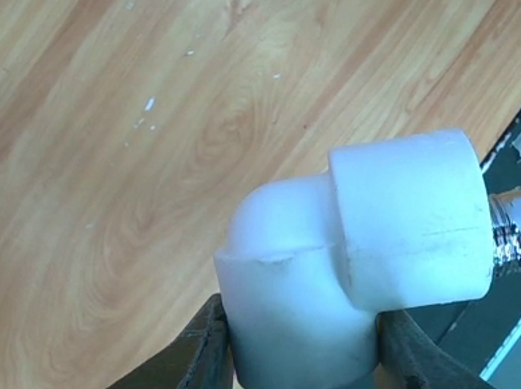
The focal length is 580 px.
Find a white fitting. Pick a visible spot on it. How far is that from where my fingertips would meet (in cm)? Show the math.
Where the fingertips would meet: pixel (307, 307), depth ≈ 14.9 cm
White fitting: pixel (359, 241), depth ≈ 11.5 cm
Forward = object depth - fingertip depth = 11.5 - 14.9 = -3.4 cm
Right of the fingertips ≈ 1.1 cm
Down from the fingertips ≈ -1.7 cm
Straight-line distance = √(forward² + right² + down²) = √((-3.4)² + 1.1² + (-1.7)²) = 4.0 cm
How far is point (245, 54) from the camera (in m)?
0.349
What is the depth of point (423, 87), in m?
0.397
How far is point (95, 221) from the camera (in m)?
0.345
